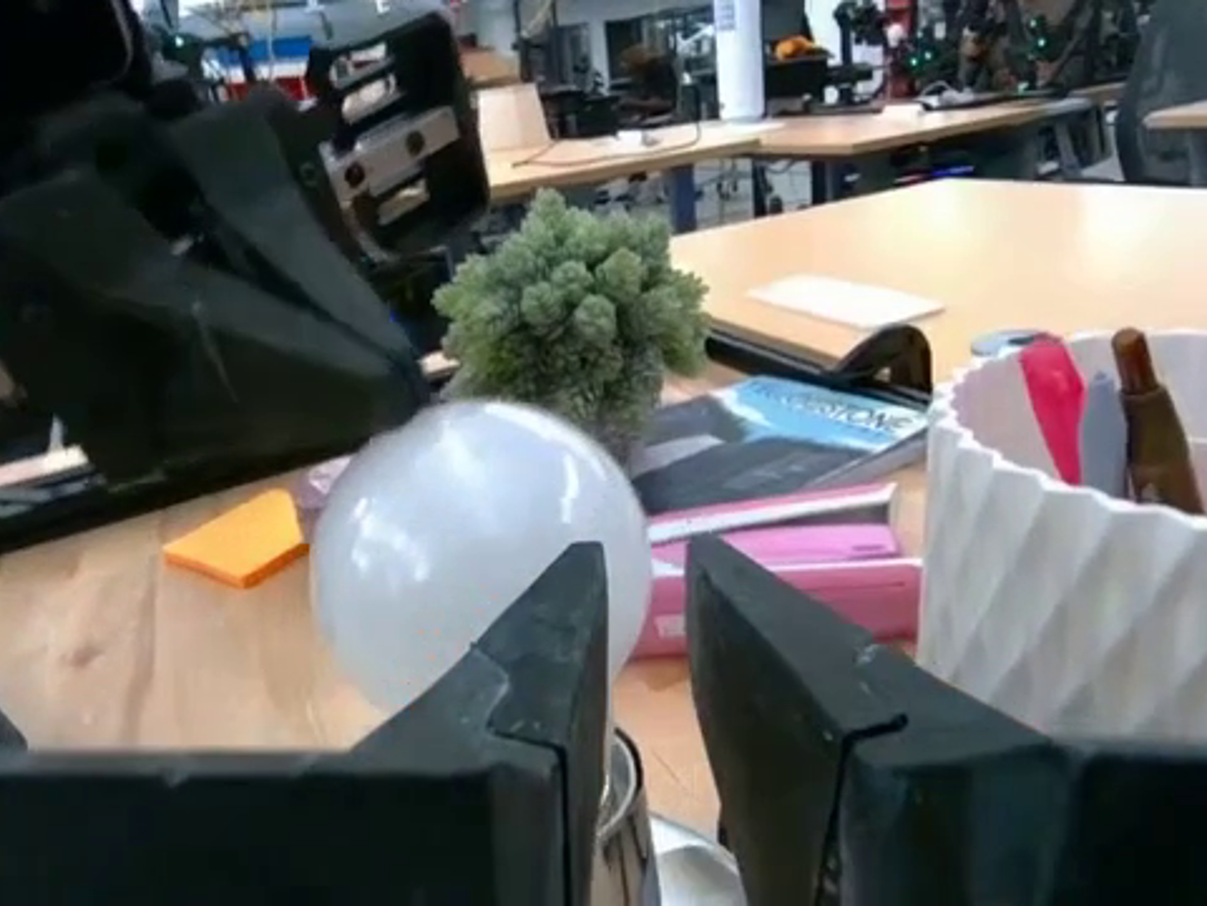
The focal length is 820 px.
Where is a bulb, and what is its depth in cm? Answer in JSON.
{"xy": [476, 552], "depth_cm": 12.3}
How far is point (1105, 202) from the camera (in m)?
0.982
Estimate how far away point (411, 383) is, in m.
0.136
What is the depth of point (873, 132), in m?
2.516
